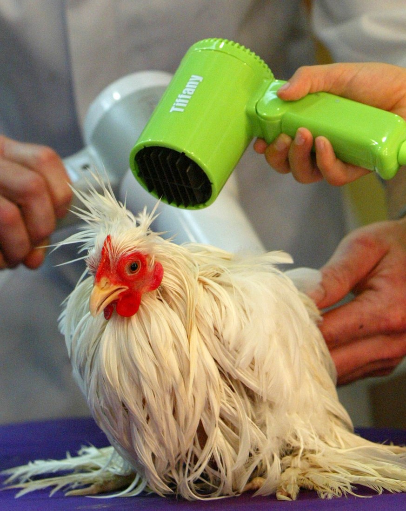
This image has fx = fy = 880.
Could you estimate how far the hair dryer nozzle at pixel x=200, y=124 is from the camera? No need to be exact. Answer in a sentence. The hair dryer nozzle at pixel x=200, y=124 sits about 24 inches away.
Less than 44 inches from the camera: is that where the point at x=116, y=302 is? True or false? true
How far off is the hair dryer nozzle at pixel x=200, y=124 from the point at x=333, y=423? No need to be exact. Tell me briefly. roughly 9 inches
I want to know how far the black nozzle grille at pixel x=173, y=176 is from the camera. No need to be exact. Tell me briefly. Estimated at 25 inches.
Guess how far the point at x=333, y=423 is from the lens. No need to be exact. Answer in a sentence. The camera is 25 inches from the point at x=333, y=423.
What is the distance between the camera and the point at x=248, y=332? No need to be exact. Answer in a sentence. I'd estimate 23 inches.
In this picture, how far from the camera is the point at x=288, y=297? No need to be exact. Tell me briefly. 25 inches.
Please compute the straight-line distance between the point at x=248, y=332 and the black nozzle grille at pixel x=173, y=176. No need to be exact. Tell me briefly. Estimated: 5 inches.
